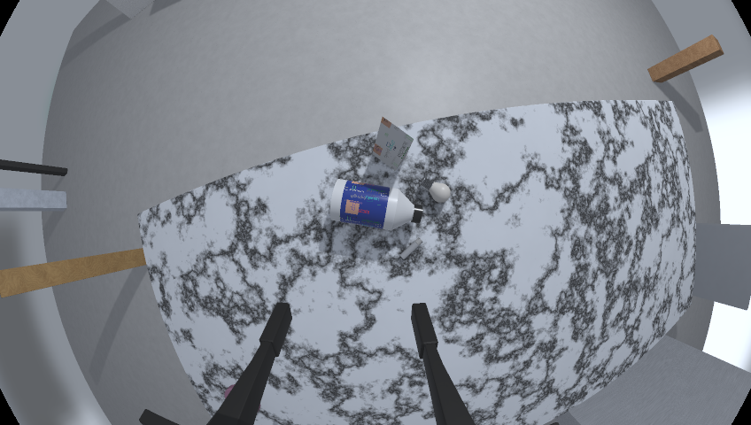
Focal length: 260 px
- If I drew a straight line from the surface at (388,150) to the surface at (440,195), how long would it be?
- 109 mm
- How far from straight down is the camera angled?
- 1 deg
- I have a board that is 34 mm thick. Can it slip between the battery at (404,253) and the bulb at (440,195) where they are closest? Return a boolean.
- True
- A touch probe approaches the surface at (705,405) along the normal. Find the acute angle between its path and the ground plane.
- 0 deg
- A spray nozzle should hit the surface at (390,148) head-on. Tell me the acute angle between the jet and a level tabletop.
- 13 deg
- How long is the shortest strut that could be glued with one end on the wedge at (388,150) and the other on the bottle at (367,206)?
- 37 mm
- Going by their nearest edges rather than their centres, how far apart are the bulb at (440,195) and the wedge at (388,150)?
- 45 mm
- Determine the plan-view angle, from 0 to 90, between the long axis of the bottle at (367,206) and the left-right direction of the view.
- 10 deg
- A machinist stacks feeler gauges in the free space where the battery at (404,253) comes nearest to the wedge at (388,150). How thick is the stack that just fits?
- 119 mm
